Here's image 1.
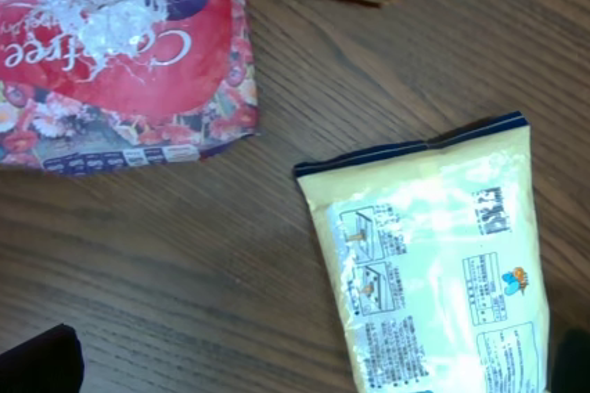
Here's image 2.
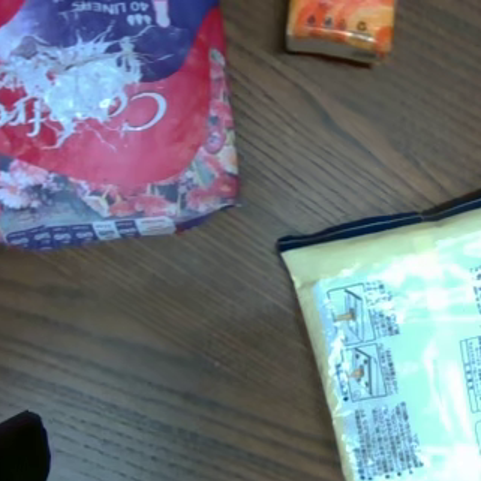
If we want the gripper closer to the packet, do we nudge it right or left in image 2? right
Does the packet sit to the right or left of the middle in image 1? right
